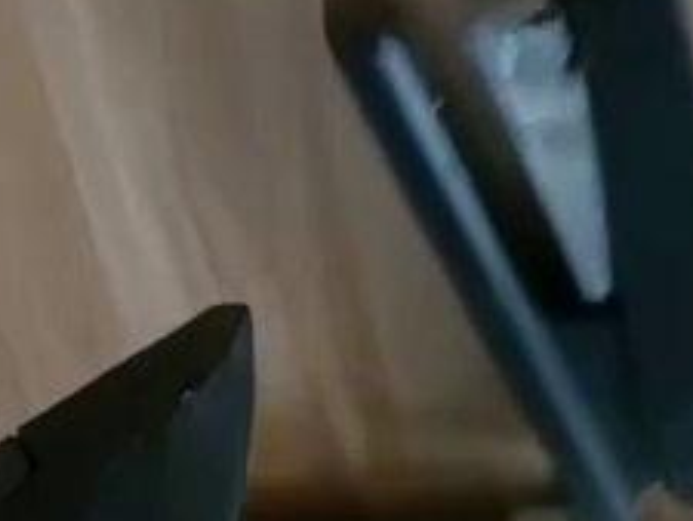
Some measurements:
In this image, the depth of the black stapler at (565, 186) is roughly seventeen centimetres.
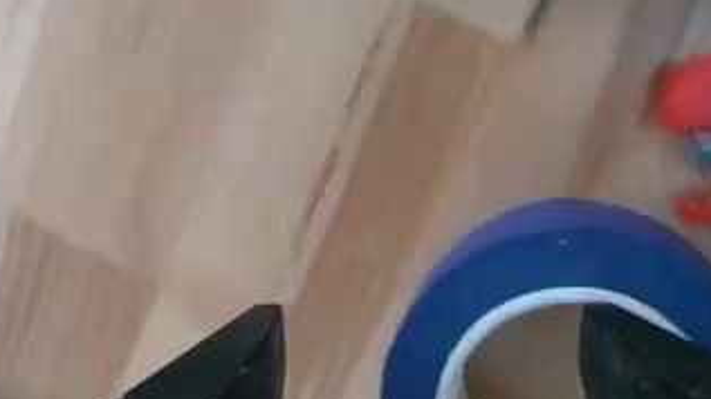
In this image, the depth of the purple tape roll at (552, 249) is roughly eleven centimetres.
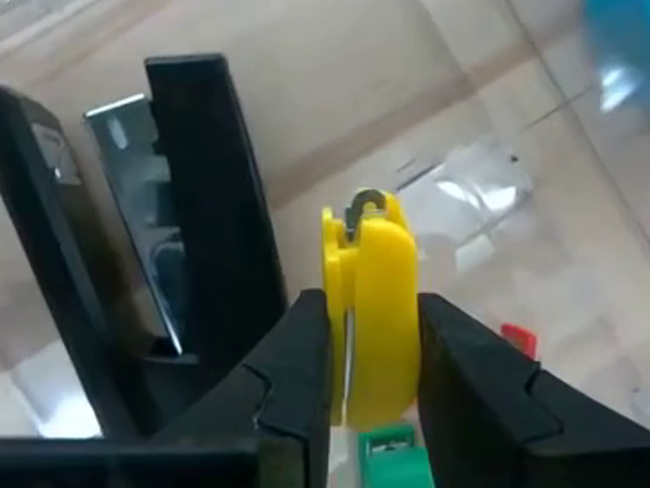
In this image, the depth of point (350, 288) is roughly nine centimetres.
